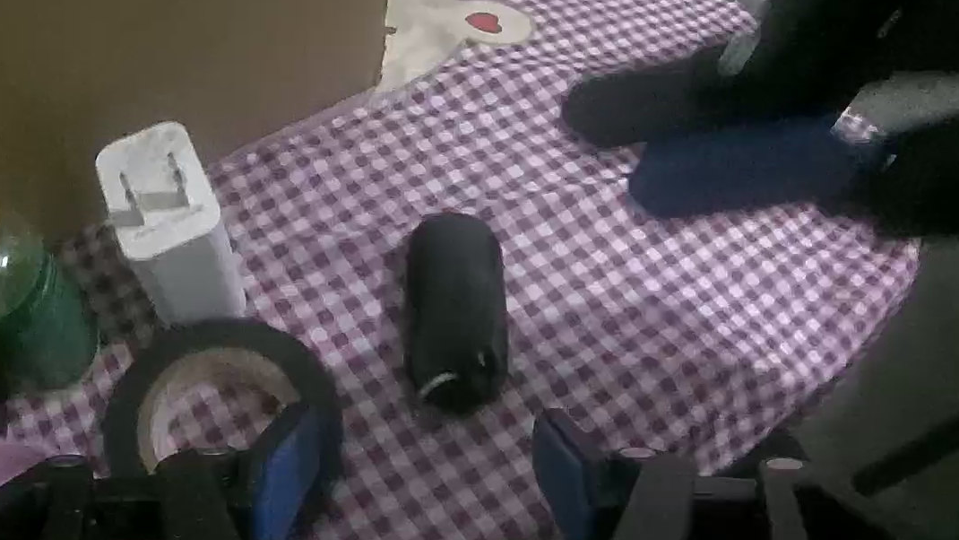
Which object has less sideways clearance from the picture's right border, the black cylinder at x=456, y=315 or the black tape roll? The black cylinder
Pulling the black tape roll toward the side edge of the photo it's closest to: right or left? Left
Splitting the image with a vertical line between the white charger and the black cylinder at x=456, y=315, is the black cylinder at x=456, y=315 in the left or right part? Right
